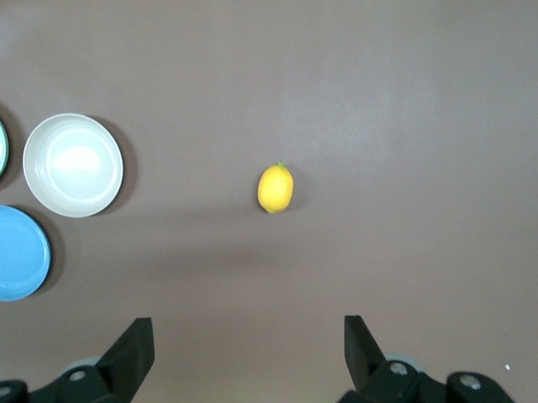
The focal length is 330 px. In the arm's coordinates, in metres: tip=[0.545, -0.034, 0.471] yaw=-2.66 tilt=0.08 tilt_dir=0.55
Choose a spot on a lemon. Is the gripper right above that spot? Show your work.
Lemon: pixel (275, 188)
Spot straight below the gripper: (281, 207)
Error right in the image ~ -0.010 m
Error up in the image ~ 0.036 m
Image right, in the arm's axes = (cos(yaw), sin(yaw)) = (cos(-2.66), sin(-2.66)) = (-0.886, -0.463)
Image up, in the arm's axes = (-sin(yaw), cos(yaw)) = (0.463, -0.886)
Move = error right * image right + error up * image up = -0.010 * (-0.886, -0.463) + 0.036 * (0.463, -0.886) = (0.026, -0.027) m
New position = tip + move = (0.545, -0.034) + (0.026, -0.027) = (0.571, -0.061) m
Distance to move = sqrt(0.026**2 + (-0.027)**2) = 0.037 m
Lined up (within 0.02 m)? 0.037 >= 0.02, so no
